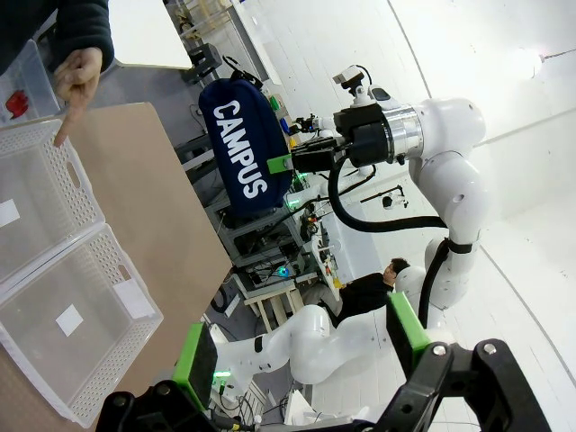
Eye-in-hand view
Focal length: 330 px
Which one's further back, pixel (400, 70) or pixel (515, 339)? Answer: Probably pixel (400, 70).
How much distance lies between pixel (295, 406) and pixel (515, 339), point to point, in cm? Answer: roughly 235.8 cm
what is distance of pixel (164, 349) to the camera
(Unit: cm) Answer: The camera is 64.1 cm from pixel (164, 349).
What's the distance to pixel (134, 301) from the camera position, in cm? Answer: Around 57.0 cm.
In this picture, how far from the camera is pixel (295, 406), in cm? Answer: Approximately 114.2 cm.
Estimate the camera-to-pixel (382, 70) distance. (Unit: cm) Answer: Around 367.2 cm.
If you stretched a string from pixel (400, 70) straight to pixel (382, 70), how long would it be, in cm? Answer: Around 24.5 cm, point to point.
